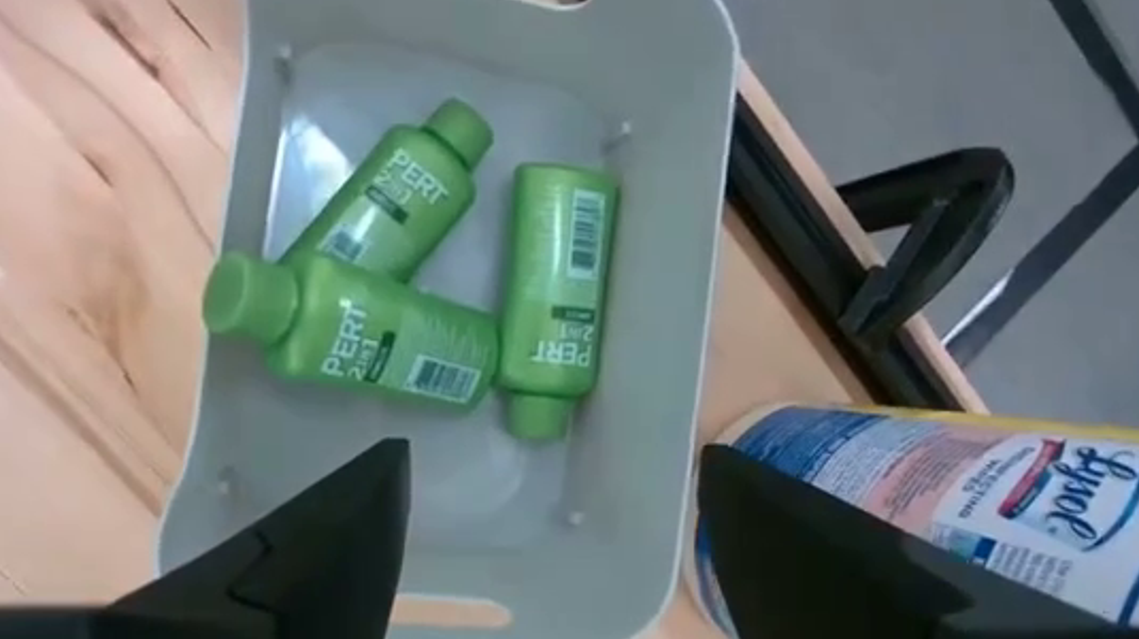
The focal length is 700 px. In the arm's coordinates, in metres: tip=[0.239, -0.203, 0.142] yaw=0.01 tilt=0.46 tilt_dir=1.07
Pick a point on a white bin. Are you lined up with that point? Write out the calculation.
White bin: pixel (597, 79)
Spot straight below the gripper: (421, 416)
Error right in the image ≈ 0.059 m
Error up in the image ≈ 0.122 m
Image right, in the arm's axes = (cos(yaw), sin(yaw)) = (cos(0.01), sin(0.01)) = (1.000, 0.010)
Image up, in the arm's axes = (-sin(yaw), cos(yaw)) = (-0.010, 1.000)
Move = error right × image right + error up × image up = 0.059 × (1.000, 0.010) + 0.122 × (-0.010, 1.000) = (0.058, 0.123) m
New position = tip + move = (0.239, -0.203) + (0.058, 0.123) = (0.297, -0.080) m
Length of the move = √(0.058² + 0.123²) = 0.136 m
Lined up (within 0.02 m)? 0.136 ≥ 0.02, so no
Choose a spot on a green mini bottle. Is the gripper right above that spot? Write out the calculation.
Green mini bottle: pixel (392, 211)
Spot straight below the gripper: (421, 416)
Error right in the image ≈ -0.014 m
Error up in the image ≈ 0.070 m
Image right, in the arm's axes = (cos(yaw), sin(yaw)) = (cos(0.01), sin(0.01)) = (1.000, 0.010)
Image up, in the arm's axes = (-sin(yaw), cos(yaw)) = (-0.010, 1.000)
Move = error right × image right + error up × image up = -0.014 × (1.000, 0.010) + 0.070 × (-0.010, 1.000) = (-0.015, 0.070) m
New position = tip + move = (0.239, -0.203) + (-0.015, 0.070) = (0.224, -0.133) m
Length of the move = √((-0.015)² + 0.070²) = 0.072 m
Lined up (within 0.02 m)? 0.072 ≥ 0.02, so no
